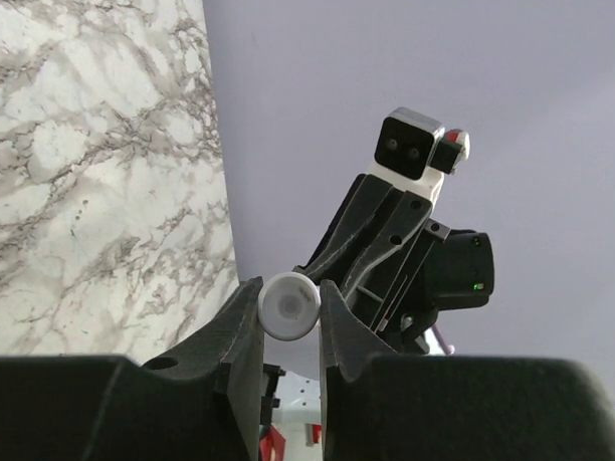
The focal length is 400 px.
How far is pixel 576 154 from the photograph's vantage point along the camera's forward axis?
0.661 m

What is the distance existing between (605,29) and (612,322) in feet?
1.707

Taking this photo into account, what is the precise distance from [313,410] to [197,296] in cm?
26.3

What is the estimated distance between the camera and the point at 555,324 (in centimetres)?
76.3

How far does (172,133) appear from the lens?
1.907 feet

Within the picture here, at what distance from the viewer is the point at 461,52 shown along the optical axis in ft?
2.139

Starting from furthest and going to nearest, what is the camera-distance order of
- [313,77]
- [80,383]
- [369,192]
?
[313,77]
[369,192]
[80,383]

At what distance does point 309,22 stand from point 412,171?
1.668 ft

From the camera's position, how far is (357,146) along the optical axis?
737mm

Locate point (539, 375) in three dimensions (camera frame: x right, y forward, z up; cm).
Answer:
(2.0, 3.3, -1.3)

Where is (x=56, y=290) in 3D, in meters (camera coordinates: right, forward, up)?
(-0.238, 0.372, -0.057)

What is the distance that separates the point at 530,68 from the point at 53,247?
71.6 centimetres

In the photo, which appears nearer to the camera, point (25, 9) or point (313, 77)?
point (25, 9)

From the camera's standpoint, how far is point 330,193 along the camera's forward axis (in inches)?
30.67

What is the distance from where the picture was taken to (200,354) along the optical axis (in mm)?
79

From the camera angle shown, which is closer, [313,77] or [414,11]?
[414,11]

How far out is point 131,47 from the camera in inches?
19.16

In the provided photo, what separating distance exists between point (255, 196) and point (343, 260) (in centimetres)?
59.0

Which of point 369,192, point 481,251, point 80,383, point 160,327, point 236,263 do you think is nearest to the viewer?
point 80,383

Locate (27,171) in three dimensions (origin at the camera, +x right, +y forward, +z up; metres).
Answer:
(-0.244, 0.342, 0.052)

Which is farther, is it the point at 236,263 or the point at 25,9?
the point at 236,263

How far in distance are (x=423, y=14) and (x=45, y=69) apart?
55.7cm

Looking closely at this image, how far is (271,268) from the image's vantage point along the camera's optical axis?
2.820ft
